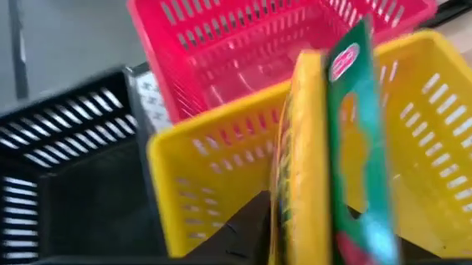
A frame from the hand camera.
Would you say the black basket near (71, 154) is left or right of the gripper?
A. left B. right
A. left
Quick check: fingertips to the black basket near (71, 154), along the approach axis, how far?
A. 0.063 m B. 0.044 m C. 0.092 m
C. 0.092 m
